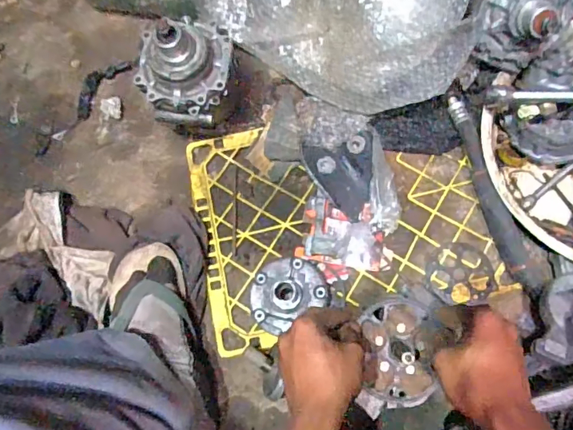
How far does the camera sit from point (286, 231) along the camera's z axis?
66.9cm

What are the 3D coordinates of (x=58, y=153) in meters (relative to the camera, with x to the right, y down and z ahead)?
(-0.352, -0.096, 0.745)

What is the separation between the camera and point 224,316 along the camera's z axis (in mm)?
638

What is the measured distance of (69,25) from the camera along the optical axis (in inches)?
32.28

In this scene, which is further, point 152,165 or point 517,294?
point 152,165

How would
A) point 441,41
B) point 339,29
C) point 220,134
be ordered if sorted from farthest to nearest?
point 220,134 → point 339,29 → point 441,41

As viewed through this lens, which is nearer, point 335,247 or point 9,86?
point 335,247

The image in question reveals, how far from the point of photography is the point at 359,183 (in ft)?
2.17

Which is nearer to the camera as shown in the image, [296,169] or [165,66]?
[165,66]

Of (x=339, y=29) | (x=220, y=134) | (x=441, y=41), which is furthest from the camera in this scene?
(x=220, y=134)

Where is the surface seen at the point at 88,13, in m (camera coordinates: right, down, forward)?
(-0.339, -0.346, 0.823)

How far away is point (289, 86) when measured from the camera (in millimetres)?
730

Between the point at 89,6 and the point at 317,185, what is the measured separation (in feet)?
1.71

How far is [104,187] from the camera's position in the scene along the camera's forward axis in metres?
0.72

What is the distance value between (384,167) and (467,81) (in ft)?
0.58

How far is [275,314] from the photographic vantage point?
0.61 m

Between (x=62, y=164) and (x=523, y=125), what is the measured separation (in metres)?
0.68

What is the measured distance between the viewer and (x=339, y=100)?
26.54 inches

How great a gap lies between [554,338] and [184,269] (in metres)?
0.47

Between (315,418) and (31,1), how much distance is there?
839mm

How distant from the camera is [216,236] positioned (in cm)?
67.2

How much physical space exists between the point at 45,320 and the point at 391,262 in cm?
45.9

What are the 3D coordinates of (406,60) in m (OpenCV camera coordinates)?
(0.157, -0.202, 0.597)
